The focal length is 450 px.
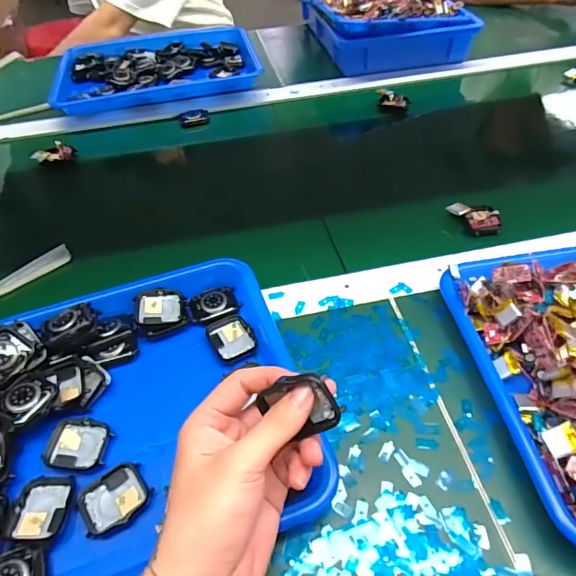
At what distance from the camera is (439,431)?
0.35m

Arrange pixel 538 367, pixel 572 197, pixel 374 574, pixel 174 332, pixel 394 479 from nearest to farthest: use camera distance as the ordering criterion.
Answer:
pixel 374 574 → pixel 394 479 → pixel 538 367 → pixel 174 332 → pixel 572 197

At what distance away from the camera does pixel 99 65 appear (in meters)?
0.76

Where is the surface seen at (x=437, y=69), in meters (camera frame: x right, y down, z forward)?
(0.257, -0.375, 0.777)

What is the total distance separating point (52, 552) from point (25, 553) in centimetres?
1.6

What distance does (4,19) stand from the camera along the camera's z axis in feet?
5.12

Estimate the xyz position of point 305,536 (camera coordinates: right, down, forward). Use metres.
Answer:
(0.012, 0.171, 0.311)

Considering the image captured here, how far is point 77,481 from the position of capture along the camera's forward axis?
0.33 meters

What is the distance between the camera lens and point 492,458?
0.34 m

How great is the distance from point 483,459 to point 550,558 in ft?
0.23

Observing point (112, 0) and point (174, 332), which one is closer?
point (174, 332)

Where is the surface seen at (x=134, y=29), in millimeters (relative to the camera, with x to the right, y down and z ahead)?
(-335, -565, 986)

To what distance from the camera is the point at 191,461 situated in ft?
0.81

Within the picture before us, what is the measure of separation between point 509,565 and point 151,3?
1.08 meters

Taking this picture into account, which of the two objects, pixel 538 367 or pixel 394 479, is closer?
pixel 394 479

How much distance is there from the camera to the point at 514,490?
0.32 meters

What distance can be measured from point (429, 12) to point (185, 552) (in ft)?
2.69

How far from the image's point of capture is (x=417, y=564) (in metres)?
0.30

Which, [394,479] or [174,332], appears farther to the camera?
[174,332]

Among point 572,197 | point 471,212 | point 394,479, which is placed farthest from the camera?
point 572,197

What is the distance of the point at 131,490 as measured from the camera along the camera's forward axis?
0.33m

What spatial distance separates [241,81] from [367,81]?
219mm

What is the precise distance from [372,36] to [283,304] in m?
0.51
